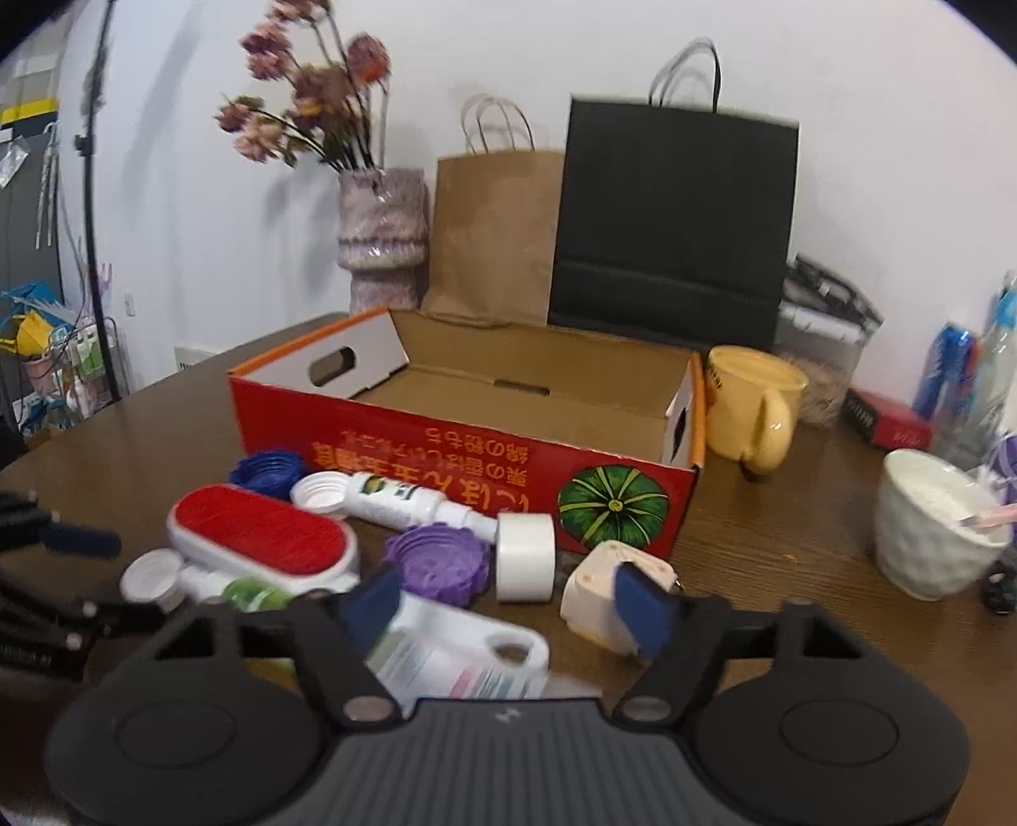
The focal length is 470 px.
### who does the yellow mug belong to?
i can't tell who owns the mug from a photo.

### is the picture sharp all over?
no, it's a bit soft and blurry

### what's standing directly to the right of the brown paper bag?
it's a black paper bag with handles.

### Width of the tape roll at x=525, y=556 greater than 40 mm? Answer yes or no.
No.

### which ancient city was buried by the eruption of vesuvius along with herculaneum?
that was pompeii, buried in 79 ad.

### How long is the tape roll at x=525, y=556, as best you can tell? Tell me briefly.
Roughly 43 mm at its longest.

